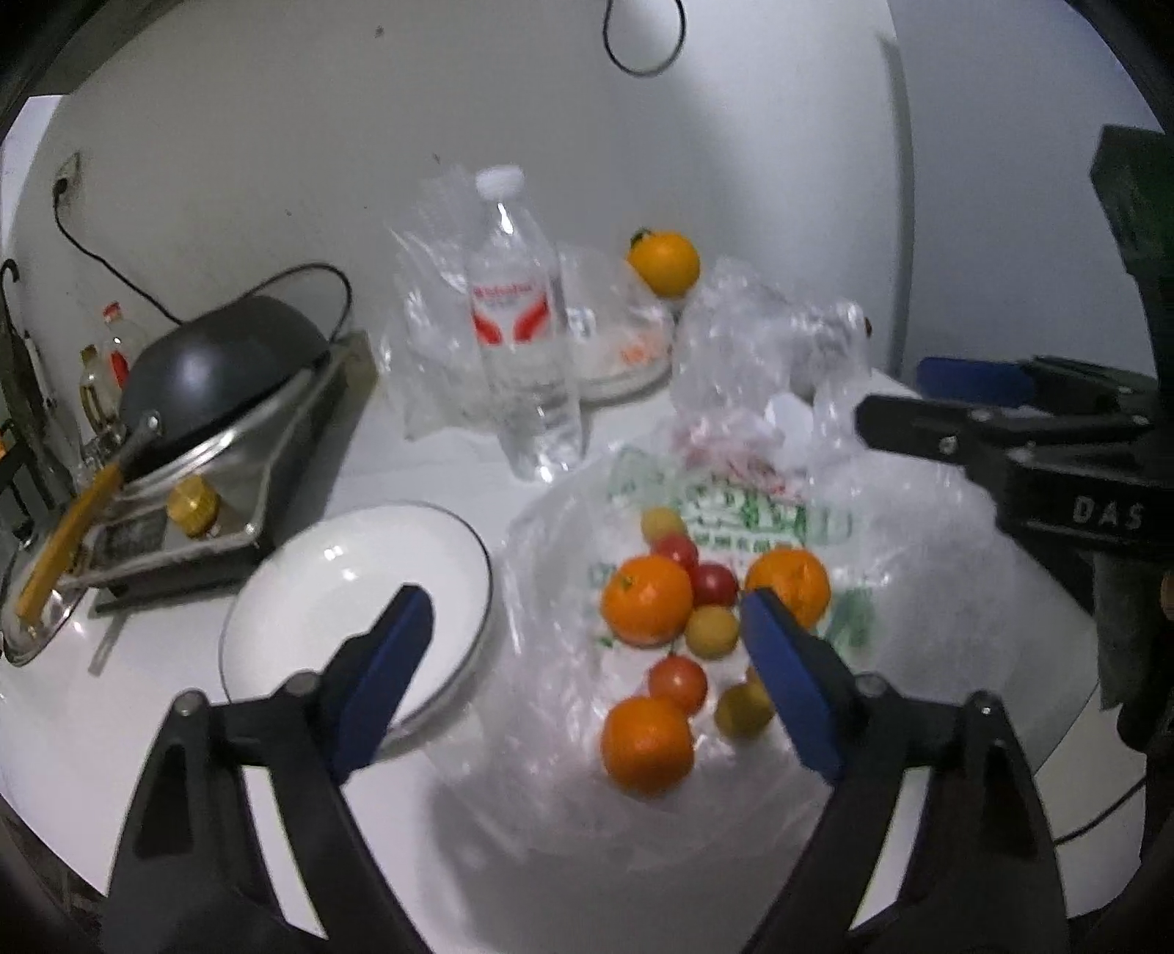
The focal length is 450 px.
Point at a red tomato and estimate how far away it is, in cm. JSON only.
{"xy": [679, 548], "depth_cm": 23.6}
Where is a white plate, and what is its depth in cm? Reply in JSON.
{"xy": [328, 584], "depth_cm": 25.8}
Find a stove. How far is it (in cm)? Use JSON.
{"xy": [271, 439], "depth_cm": 29.5}
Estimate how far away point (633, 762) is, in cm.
13.4
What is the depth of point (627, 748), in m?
0.137
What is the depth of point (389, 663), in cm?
8.1
